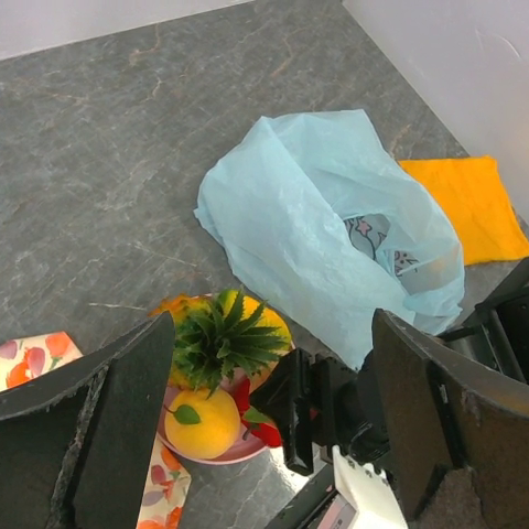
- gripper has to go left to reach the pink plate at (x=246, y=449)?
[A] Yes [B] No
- A
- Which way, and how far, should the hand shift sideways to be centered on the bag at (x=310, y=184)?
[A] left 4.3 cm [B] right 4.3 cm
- B
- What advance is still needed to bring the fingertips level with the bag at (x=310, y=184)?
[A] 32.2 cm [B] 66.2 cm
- A
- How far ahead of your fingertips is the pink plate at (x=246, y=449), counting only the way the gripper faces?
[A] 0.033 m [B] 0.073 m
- B
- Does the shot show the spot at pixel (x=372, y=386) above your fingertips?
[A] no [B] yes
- A
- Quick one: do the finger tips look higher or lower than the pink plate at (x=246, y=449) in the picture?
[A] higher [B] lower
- A
